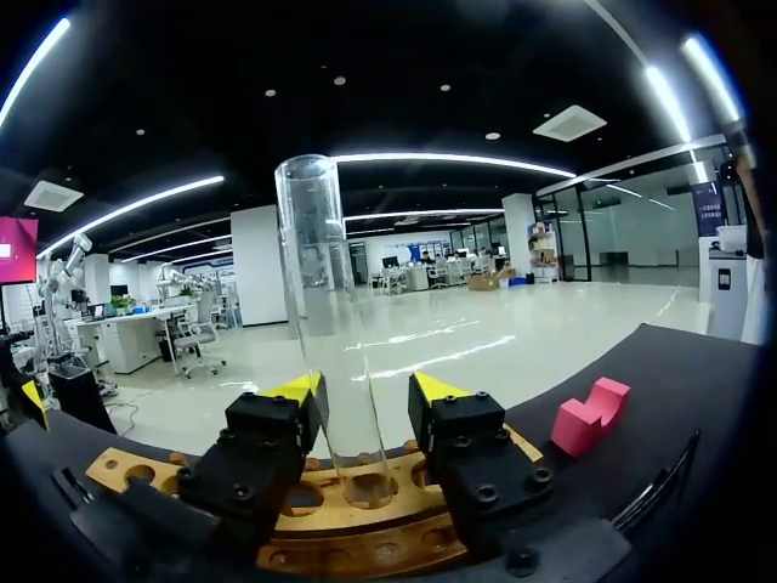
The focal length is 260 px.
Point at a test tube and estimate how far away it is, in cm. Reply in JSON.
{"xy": [324, 315], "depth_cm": 8.4}
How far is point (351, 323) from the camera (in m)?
0.088
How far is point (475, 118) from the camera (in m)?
2.814
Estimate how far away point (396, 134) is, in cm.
319.9
